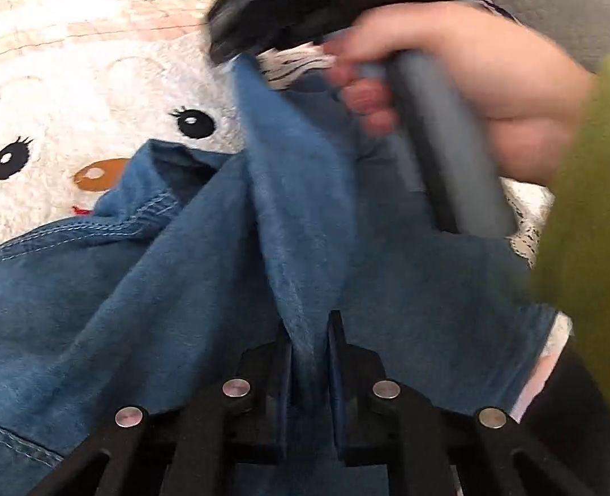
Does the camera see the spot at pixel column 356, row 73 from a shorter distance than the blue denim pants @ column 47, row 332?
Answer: nope
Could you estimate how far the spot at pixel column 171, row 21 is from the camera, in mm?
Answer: 260 mm
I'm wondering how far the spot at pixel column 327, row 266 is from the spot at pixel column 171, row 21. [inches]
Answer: 11.3 in
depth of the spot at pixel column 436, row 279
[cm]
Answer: 17.5 cm
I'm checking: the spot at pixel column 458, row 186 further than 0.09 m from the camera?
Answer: yep
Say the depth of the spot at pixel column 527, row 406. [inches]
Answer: 7.5 in
